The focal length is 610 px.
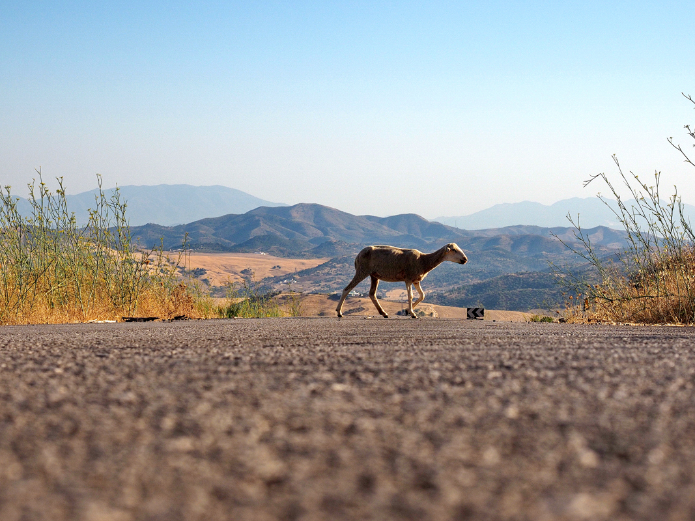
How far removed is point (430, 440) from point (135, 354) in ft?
9.14

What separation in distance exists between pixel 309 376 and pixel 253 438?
3.79ft

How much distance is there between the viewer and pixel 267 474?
5.78 ft

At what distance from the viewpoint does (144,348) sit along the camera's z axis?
4.70 metres

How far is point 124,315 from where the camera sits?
1085 cm

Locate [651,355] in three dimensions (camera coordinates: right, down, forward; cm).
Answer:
(203, 64, 406)

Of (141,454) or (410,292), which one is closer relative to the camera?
(141,454)

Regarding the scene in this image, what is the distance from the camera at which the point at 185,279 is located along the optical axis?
13.2 m

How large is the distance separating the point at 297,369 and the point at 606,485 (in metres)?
2.05

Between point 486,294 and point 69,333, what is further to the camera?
point 486,294

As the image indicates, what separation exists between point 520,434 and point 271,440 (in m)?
0.86

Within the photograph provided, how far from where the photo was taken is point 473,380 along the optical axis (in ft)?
10.0

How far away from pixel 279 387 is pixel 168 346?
2262 millimetres

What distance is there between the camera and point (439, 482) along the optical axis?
170cm

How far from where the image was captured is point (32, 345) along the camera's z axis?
4944 millimetres

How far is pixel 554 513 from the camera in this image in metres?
1.50

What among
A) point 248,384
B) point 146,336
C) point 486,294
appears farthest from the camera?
point 486,294

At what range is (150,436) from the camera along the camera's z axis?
6.93 ft

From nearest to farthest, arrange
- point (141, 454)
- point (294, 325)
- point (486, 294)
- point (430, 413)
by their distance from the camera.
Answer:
point (141, 454)
point (430, 413)
point (294, 325)
point (486, 294)

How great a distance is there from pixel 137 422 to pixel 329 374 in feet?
3.89

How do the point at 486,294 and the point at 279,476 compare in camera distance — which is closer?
the point at 279,476

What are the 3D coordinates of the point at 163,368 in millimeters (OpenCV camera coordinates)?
(-1069, 625, 3533)

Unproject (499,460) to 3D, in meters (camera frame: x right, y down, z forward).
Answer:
(0.47, 0.61, 1.86)
